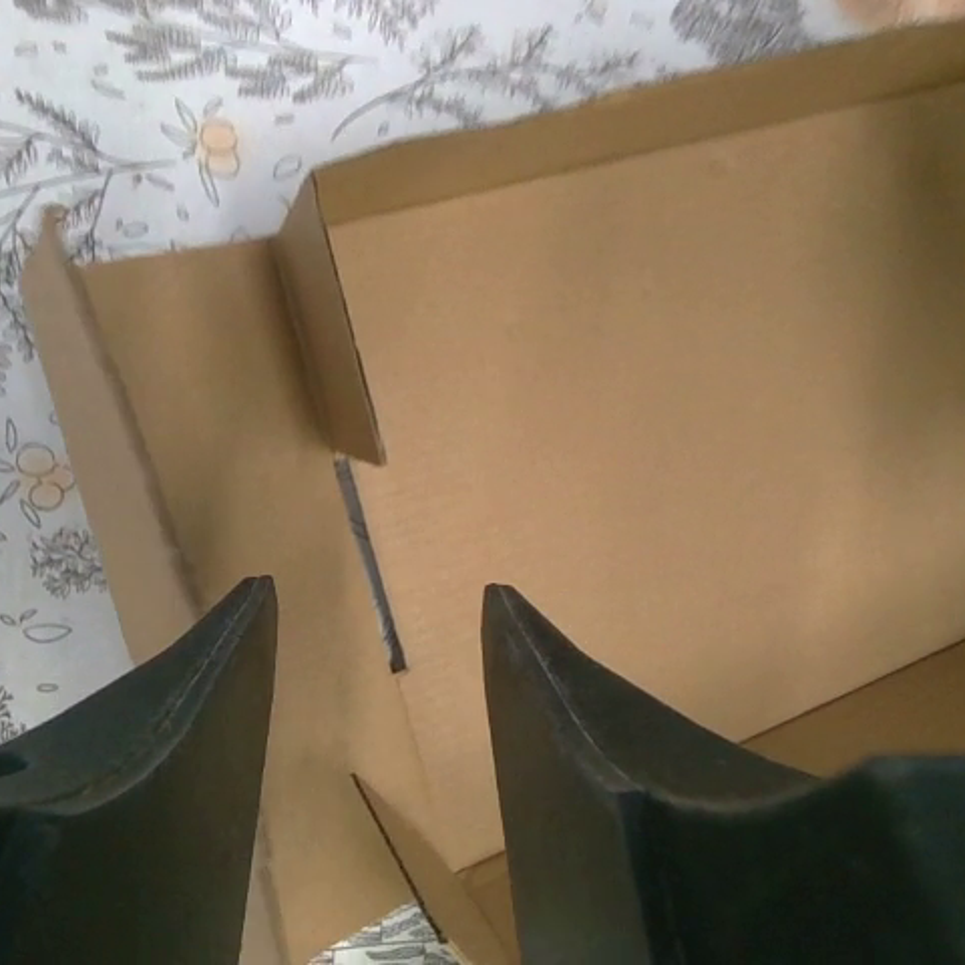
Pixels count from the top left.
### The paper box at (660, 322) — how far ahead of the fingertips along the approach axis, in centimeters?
11.6

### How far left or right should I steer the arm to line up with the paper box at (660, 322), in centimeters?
7.8 right

